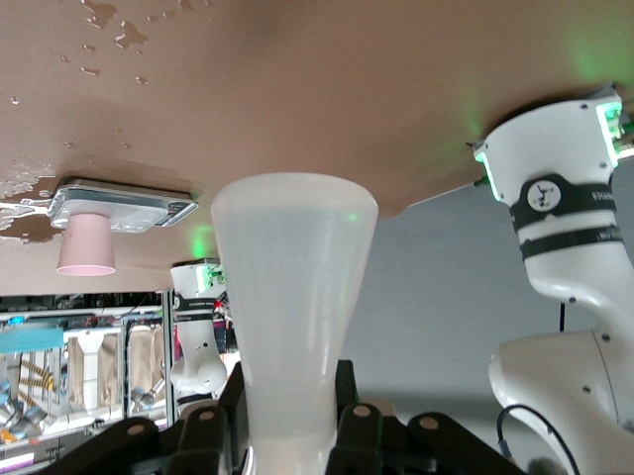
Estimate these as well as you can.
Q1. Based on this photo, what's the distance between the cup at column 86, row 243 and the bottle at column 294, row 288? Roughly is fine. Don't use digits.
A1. twenty-one inches

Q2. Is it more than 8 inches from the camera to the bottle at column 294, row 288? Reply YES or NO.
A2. NO

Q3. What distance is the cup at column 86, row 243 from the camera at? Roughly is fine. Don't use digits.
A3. twenty-two inches

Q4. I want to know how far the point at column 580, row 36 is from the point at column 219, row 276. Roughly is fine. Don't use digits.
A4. forty-three inches

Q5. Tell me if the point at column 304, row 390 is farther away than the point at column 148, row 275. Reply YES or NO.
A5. NO

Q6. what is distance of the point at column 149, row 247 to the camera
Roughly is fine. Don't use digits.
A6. thirty-nine inches

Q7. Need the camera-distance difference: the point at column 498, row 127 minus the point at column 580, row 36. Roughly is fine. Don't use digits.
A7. seven inches

